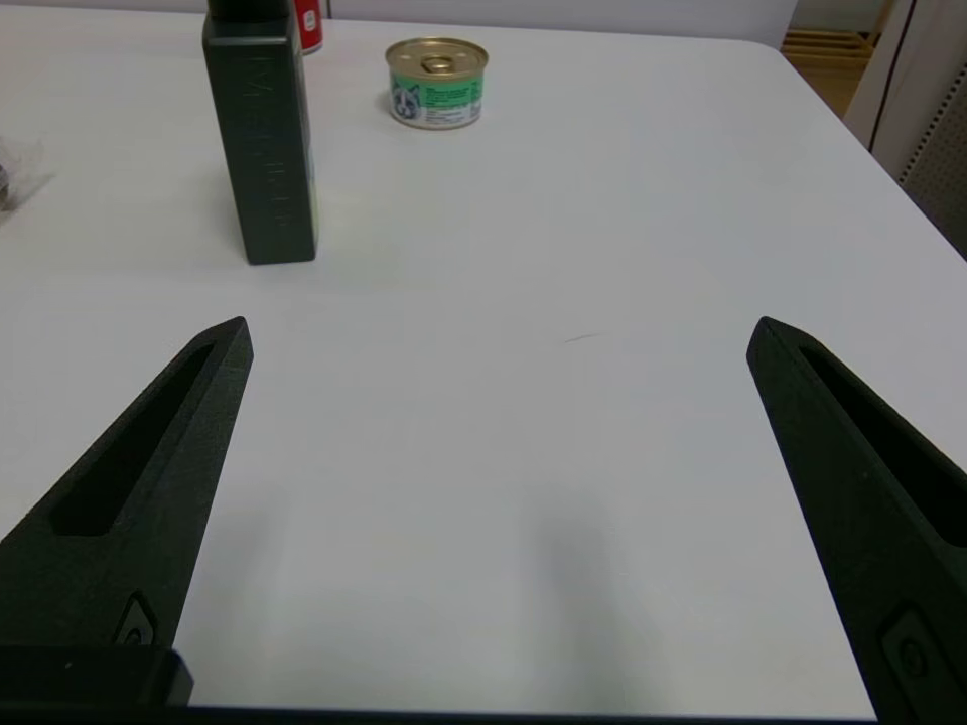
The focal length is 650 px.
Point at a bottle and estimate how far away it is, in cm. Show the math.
Location: (268, 184)
Opposite edges: (221, 134), (307, 125)
Size in pixels = √((307 - 221)² + (134 - 125)²) = 86 px
Real size ≈ 3.6 cm
Distance = focal length × real size / size in pixels = 650 × 3.6 / 86 = 27.2 cm
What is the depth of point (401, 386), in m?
0.26
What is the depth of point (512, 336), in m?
0.28
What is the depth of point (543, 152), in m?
0.41
